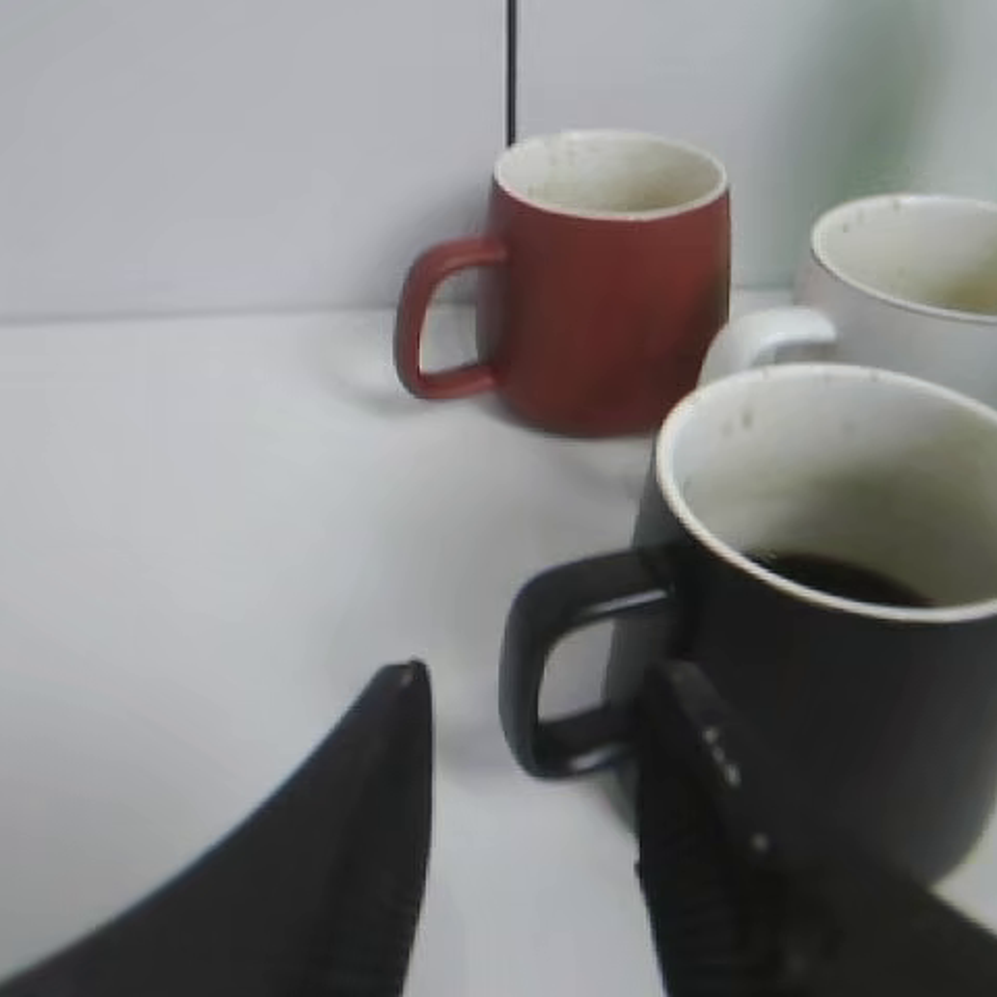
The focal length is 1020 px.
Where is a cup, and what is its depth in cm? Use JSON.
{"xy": [601, 250], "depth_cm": 31.5}
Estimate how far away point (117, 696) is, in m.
0.260
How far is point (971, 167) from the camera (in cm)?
43.4
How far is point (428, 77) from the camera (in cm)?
38.6
